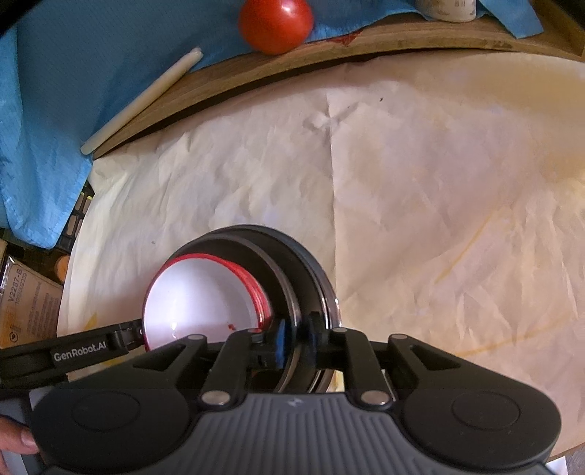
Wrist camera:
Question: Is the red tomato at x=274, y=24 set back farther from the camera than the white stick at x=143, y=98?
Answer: no

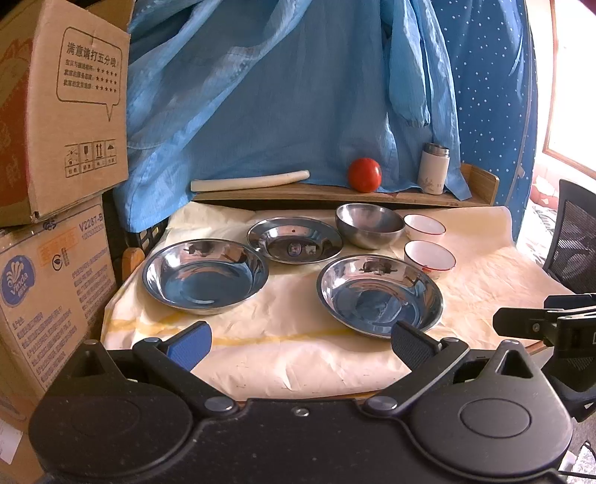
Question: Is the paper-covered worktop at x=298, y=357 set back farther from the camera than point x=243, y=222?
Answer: no

